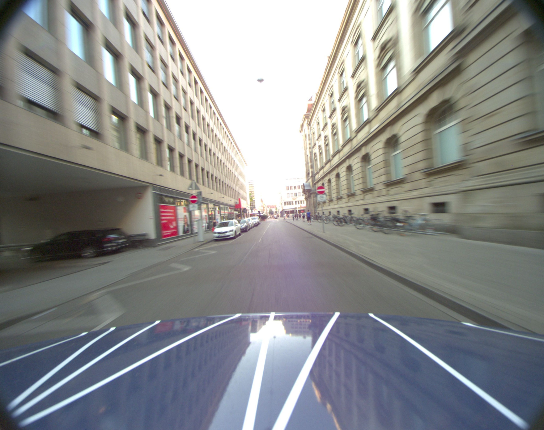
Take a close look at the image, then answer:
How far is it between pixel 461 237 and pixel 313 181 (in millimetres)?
27855

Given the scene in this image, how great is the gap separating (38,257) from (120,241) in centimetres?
376

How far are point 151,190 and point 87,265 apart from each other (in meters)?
5.39

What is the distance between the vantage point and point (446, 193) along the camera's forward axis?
8.12 meters

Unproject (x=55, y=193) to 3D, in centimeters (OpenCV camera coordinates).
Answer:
(-1319, -147, 1160)

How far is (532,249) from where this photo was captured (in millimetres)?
4873

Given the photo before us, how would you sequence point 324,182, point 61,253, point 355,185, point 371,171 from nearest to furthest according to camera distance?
point 61,253 < point 371,171 < point 355,185 < point 324,182

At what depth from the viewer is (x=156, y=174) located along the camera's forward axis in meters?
13.0

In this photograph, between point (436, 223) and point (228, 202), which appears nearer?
point (436, 223)

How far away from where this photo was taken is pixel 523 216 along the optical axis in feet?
16.6

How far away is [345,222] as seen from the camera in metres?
16.3

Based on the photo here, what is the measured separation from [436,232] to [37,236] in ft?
75.3

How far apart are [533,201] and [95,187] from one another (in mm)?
17823

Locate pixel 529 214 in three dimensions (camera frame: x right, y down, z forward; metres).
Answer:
(6.60, -0.06, 4.92)

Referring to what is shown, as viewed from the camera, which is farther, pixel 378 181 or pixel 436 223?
pixel 378 181

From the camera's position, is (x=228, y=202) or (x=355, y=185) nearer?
(x=355, y=185)

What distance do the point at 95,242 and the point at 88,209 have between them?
4.32 metres

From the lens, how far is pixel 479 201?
610 centimetres

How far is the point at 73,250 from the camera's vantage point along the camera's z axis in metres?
9.64

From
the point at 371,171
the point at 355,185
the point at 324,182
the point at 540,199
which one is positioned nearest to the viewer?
the point at 540,199

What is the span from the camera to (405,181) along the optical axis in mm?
10707

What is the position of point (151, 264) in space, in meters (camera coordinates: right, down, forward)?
(-5.46, 2.12, 8.54)

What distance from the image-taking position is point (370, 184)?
15469 millimetres
